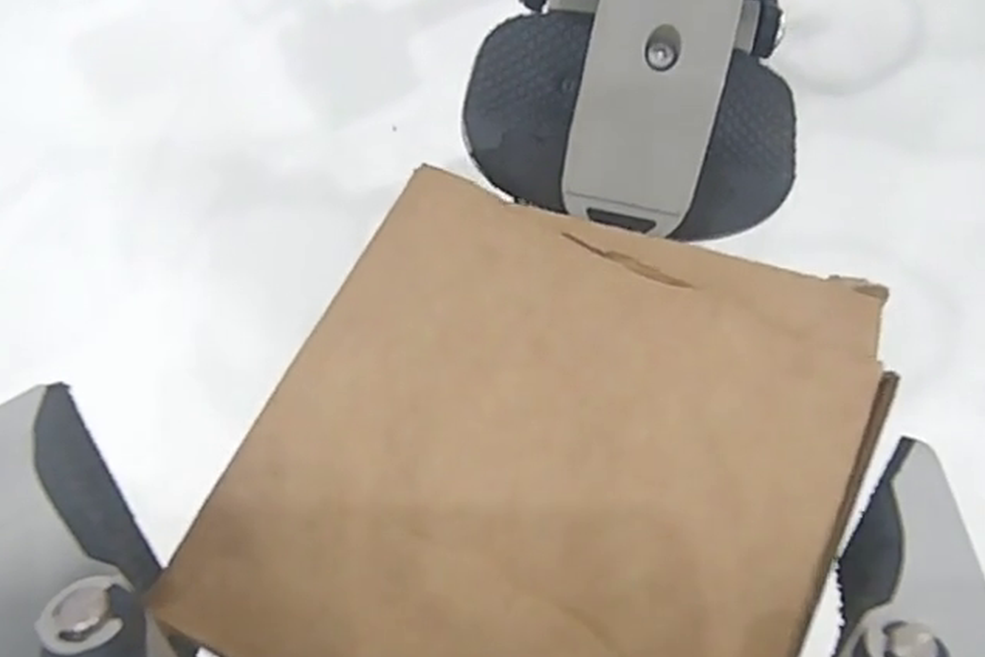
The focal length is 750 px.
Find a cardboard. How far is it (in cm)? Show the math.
Pixel: (530, 521)
Edges: (303, 345), (812, 611)
Size in the image = √((812 - 303)² + (611 - 345)²) = 574 px
Physical size ≈ 7.8 cm
Depth = focal length × physical size / size in the image = 750 × 7.8 / 574 = 10.2 cm
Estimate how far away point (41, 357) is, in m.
0.19
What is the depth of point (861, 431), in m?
0.10
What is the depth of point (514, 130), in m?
0.13
